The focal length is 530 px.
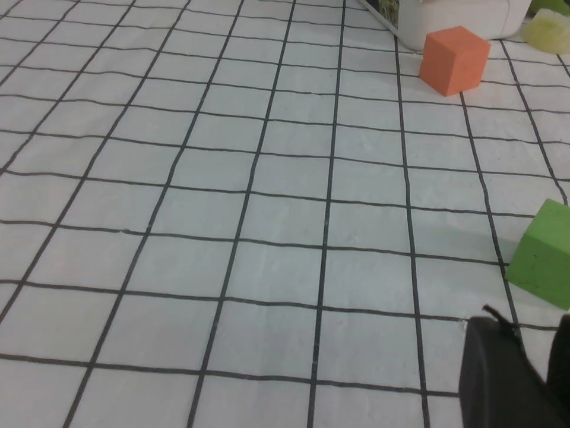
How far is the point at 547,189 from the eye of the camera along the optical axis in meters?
0.328

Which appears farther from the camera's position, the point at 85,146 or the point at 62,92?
the point at 62,92

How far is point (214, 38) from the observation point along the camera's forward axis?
0.458 meters

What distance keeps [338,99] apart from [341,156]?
0.228 feet

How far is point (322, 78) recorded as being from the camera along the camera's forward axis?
1.369 ft

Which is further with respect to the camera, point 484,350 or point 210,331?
point 210,331

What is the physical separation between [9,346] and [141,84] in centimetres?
22.0

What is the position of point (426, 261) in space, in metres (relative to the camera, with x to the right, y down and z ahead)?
(0.075, 0.026, 0.281)

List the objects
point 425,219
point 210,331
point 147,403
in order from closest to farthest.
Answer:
point 147,403
point 210,331
point 425,219

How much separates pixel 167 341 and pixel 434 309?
5.00 inches

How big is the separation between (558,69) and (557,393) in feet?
1.355

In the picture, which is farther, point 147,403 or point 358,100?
point 358,100

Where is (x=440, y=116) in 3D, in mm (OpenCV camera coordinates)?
(113, -71, 384)

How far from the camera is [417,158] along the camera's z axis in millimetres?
347

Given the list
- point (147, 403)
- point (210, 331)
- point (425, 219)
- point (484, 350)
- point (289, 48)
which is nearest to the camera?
point (484, 350)

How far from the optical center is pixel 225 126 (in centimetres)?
36.6

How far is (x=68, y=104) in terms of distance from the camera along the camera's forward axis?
0.377 metres

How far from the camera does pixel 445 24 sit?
1.433 ft

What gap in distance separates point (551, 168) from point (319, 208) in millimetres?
161

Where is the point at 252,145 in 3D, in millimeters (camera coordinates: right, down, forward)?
(-21, -44, 352)

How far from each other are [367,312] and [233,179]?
0.396 feet

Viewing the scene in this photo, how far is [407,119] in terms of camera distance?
38.0cm

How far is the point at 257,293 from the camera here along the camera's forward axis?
264mm
